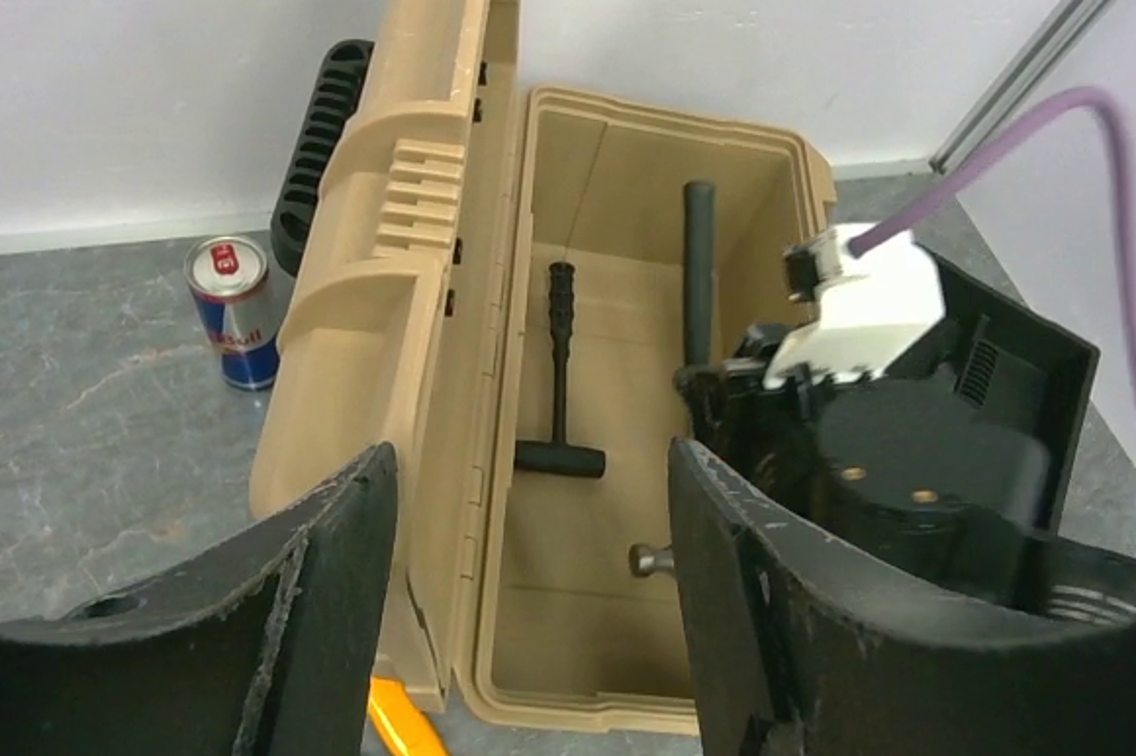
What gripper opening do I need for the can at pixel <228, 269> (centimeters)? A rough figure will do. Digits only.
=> 5
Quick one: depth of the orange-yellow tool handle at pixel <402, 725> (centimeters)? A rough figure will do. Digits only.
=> 49
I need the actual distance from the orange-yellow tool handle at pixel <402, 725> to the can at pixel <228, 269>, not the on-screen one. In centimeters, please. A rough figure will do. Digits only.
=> 32
